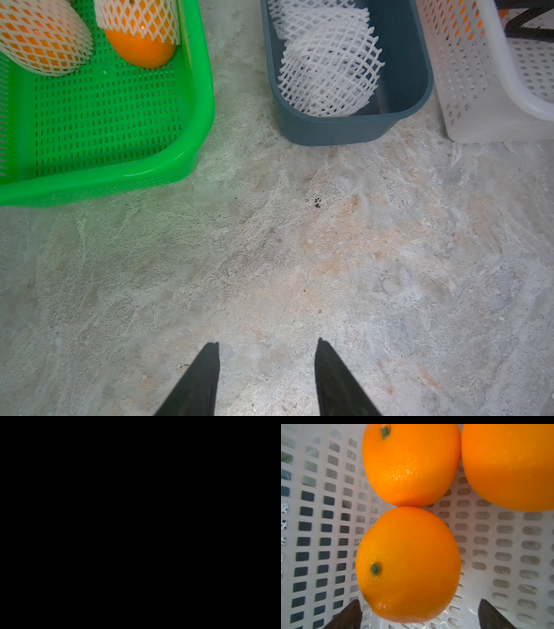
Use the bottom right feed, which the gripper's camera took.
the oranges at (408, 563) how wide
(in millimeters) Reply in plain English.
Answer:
The width across the oranges at (408, 563) works out to 68 mm.
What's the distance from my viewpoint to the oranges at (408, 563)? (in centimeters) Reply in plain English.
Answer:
The camera sees the oranges at (408, 563) at a depth of 7.3 cm.
